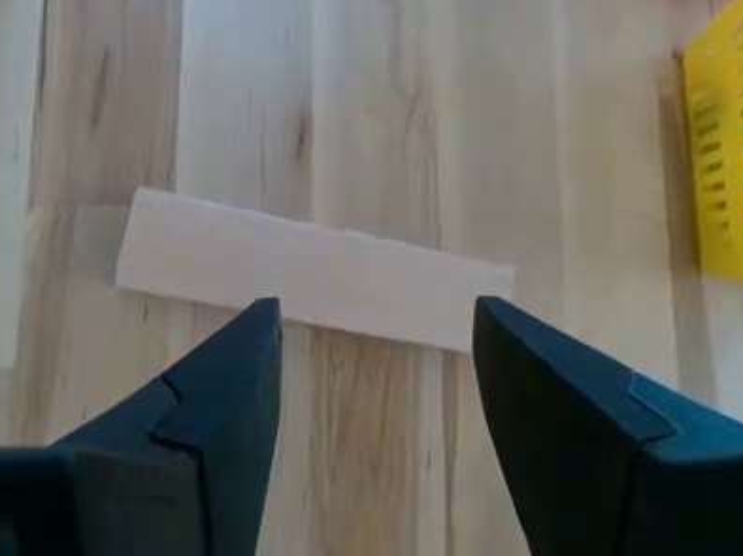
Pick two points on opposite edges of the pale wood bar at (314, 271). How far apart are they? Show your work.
Actual size ≈ 3.1 cm
Edge pixels: (304, 323), (324, 227)
Size in pixels = √((324 - 304)² + (323 - 227)²) = 98 px
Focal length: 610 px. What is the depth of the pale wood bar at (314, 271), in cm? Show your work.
Distance from the camera = focal length × actual size / size in pixels = 610 × 3.1 / 98 = 19.3 cm
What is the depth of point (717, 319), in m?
0.23
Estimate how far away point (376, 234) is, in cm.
20.5
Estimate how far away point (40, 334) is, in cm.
18.1
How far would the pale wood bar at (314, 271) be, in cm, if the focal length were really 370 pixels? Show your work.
Distance from the camera = focal length × actual size / size in pixels = 370 × 3.1 / 98 = 11.7 cm
